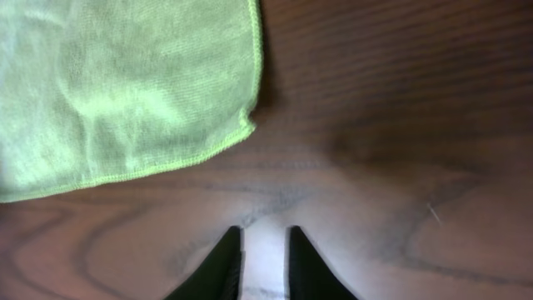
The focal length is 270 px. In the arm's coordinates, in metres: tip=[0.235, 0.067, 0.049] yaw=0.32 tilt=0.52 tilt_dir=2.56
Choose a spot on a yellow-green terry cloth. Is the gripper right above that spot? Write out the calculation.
Yellow-green terry cloth: pixel (130, 73)
Spot straight below the gripper: (300, 207)
Offset right in the picture: about -0.114 m
Offset up in the picture: about 0.082 m
Picture right, in the arm's axes = (cos(yaw), sin(yaw)) = (cos(0.32), sin(0.32)) = (0.949, 0.315)
Picture up, in the arm's axes = (-sin(yaw), cos(yaw)) = (-0.315, 0.949)
Move = offset right * picture right + offset up * picture up = -0.114 * (0.949, 0.315) + 0.082 * (-0.315, 0.949) = (-0.134, 0.042) m
New position = tip + move = (0.235, 0.067) + (-0.134, 0.042) = (0.101, 0.109) m
Length of the move = sqrt((-0.134)^2 + 0.042^2) = 0.140 m
Lined up (within 0.02 m)? 0.140 >= 0.02, so no
